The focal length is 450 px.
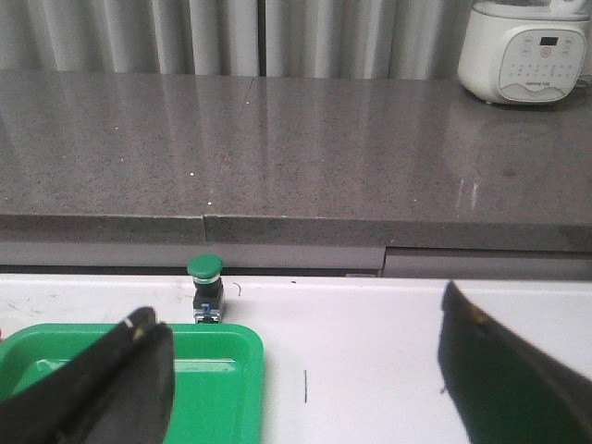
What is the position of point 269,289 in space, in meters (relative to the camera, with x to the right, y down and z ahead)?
(-0.030, 0.099, 0.578)

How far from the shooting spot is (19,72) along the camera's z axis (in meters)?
1.036

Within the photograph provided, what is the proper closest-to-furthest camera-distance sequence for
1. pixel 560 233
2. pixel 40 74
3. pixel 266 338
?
pixel 266 338
pixel 560 233
pixel 40 74

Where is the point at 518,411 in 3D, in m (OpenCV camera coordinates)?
(0.038, 0.034, 0.078)

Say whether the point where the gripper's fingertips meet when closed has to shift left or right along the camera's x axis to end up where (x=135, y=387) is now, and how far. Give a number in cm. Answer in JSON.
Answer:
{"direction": "left", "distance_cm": 3.5}

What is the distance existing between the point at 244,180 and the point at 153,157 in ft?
0.522

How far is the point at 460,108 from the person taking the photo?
0.904m

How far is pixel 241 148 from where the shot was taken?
72.2cm

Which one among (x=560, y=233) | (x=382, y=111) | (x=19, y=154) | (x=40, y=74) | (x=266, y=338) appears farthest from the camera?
(x=40, y=74)

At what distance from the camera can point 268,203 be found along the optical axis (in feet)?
1.881

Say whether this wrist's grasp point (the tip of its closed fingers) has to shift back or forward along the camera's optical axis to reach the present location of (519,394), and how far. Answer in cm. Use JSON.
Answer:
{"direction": "back", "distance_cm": 3.9}

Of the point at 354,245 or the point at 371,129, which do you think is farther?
the point at 371,129

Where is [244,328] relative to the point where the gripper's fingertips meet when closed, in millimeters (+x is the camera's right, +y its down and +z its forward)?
(-54, 91, 359)

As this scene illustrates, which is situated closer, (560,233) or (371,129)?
(560,233)

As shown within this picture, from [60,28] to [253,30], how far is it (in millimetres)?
441

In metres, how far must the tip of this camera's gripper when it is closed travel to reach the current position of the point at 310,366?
0.381

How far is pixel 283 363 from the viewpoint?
0.476 metres

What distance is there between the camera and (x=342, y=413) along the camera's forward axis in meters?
0.430

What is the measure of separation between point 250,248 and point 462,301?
48.2 centimetres

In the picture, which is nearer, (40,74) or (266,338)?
(266,338)

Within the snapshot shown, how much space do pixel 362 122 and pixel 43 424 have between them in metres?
0.803

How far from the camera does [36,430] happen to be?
6.5 centimetres

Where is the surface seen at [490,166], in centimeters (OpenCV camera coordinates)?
(29.2, -6.6, 67.9)

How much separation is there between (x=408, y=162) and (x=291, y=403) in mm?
401

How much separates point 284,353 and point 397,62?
2.822ft

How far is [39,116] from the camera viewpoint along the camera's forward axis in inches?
32.17

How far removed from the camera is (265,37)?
109.7 cm
